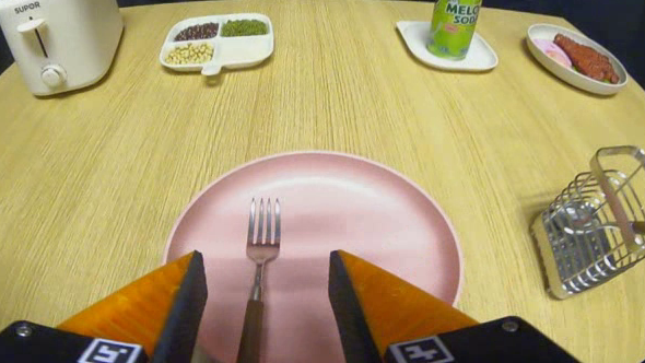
> Calculate the distance from the small white tray at <421, 42> to the pink plate at <368, 221>. Give it in m. Just the number.
0.348
> Find the real distance, not the image one, between the spot at pixel <1, 51> and the fork at <256, 297>. Give it in m. Just the number.
0.986
> How far back from the lens is the spot at pixel <411, 211>, in m? Just the number.
0.271
> Out of the fork at <256, 297> and the small white tray at <421, 42>, which is closer in?
fork
> is the green soda bottle at <457, 0> further away than 0.23 metres from cam
Yes
> How far is it from the green soda bottle at <457, 0> over to the cream toaster at <60, 26>, in m? Just the number.
0.484
> In this picture, how far from the camera is the cream toaster at <60, 26>, in m? Just the number.
0.292
